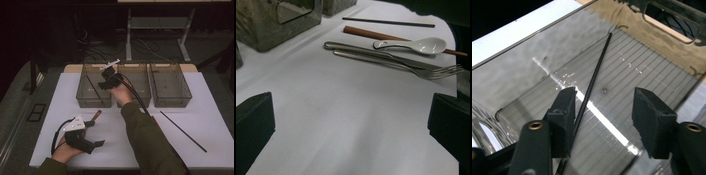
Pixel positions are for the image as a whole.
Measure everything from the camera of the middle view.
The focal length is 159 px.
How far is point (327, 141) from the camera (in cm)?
15.2
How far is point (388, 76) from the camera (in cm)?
23.5
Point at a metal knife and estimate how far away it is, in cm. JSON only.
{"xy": [365, 51], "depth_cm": 26.1}
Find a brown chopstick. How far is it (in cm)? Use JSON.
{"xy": [371, 34], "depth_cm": 30.9}
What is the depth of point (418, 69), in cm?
25.1
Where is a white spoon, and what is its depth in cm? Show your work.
Pixel: (419, 44)
Opposite edges: (373, 45), (446, 45)
Size in the image = 446 - 373 = 73 px
True size ≈ 13.4 cm
Depth = focal length * true size / size in the image = 159 * 13.4 / 73 = 29.2 cm
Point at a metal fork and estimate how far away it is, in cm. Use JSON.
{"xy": [408, 67], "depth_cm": 25.0}
